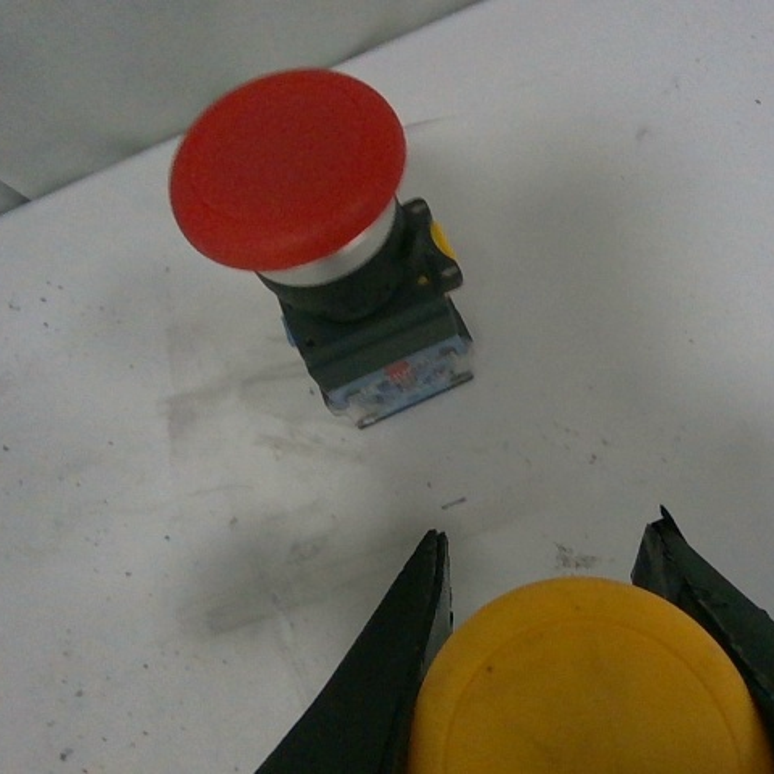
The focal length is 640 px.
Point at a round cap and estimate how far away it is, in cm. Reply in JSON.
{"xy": [291, 165], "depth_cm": 10.1}
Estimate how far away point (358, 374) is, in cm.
14.0
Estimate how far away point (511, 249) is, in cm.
17.9
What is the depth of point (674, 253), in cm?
17.2
